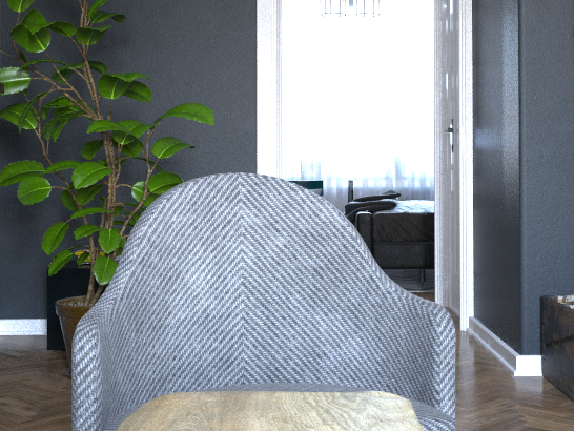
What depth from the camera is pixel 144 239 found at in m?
1.71

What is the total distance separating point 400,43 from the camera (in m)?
9.41

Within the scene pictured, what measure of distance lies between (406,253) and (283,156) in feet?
10.00

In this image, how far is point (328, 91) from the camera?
30.8 feet

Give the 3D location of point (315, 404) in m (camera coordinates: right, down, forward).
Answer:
(0.03, 0.21, 1.05)

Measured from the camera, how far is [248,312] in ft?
5.98

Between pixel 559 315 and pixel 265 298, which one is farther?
pixel 559 315

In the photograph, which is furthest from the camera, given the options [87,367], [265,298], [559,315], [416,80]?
[416,80]

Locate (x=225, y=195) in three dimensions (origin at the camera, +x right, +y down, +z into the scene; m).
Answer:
(-0.12, -0.04, 1.84)

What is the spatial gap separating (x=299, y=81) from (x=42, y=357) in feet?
18.5

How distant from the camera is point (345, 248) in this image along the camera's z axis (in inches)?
70.8

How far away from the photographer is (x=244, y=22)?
4.90 metres

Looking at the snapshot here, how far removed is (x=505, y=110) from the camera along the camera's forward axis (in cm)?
405

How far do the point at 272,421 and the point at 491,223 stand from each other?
355cm

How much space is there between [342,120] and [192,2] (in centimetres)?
464

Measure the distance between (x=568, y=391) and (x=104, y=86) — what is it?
2159mm

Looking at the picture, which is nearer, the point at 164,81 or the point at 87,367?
the point at 87,367

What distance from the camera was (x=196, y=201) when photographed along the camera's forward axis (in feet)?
5.92

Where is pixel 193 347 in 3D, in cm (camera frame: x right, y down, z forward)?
(-17, 25, 178)

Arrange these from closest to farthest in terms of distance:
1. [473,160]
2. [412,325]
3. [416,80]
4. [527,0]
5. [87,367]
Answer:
[87,367], [412,325], [527,0], [473,160], [416,80]

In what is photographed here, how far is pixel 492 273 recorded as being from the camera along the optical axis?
172 inches

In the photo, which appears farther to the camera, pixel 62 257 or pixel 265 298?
pixel 62 257

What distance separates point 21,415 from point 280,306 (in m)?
1.75
